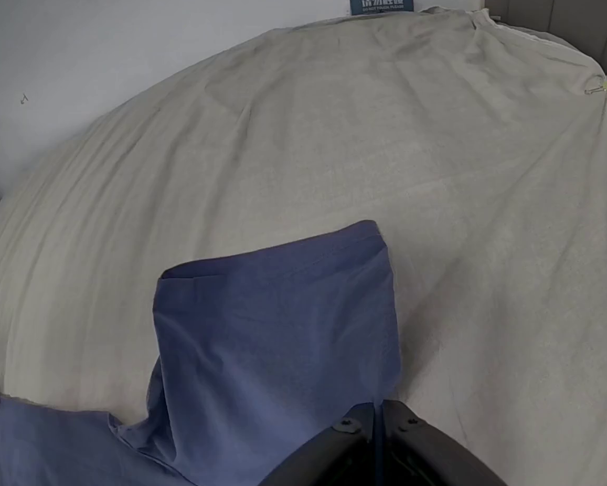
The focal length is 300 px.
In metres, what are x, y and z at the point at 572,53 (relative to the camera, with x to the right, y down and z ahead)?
(0.366, -0.308, 0.259)

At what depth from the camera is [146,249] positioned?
0.28 metres

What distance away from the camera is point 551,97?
244mm

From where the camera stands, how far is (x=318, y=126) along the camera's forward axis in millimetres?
310

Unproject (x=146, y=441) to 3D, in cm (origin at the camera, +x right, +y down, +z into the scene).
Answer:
(-12.3, 13.2, 16.8)

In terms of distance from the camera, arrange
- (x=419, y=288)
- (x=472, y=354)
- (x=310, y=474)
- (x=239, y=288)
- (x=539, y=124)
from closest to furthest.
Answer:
1. (x=310, y=474)
2. (x=472, y=354)
3. (x=419, y=288)
4. (x=239, y=288)
5. (x=539, y=124)

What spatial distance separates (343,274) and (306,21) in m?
0.84

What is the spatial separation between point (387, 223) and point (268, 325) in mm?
109

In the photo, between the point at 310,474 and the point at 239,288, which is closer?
the point at 310,474

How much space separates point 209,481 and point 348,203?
0.22m

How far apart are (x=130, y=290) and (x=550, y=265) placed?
13.59 inches

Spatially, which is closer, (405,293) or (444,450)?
(444,450)

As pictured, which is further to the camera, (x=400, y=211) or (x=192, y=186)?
(x=192, y=186)

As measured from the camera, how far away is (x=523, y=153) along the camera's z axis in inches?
8.18

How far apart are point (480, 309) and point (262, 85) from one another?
1.445 feet

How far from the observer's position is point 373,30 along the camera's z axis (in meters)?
0.53

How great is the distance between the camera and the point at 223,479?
14.3 centimetres

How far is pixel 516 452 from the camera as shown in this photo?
0.10 metres

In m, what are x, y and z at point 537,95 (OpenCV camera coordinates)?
(0.261, -0.189, 0.252)

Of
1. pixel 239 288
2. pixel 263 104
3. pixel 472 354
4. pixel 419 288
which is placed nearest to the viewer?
pixel 472 354

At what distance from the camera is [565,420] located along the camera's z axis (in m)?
0.10

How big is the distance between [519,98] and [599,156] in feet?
0.39

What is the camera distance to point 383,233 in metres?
0.21
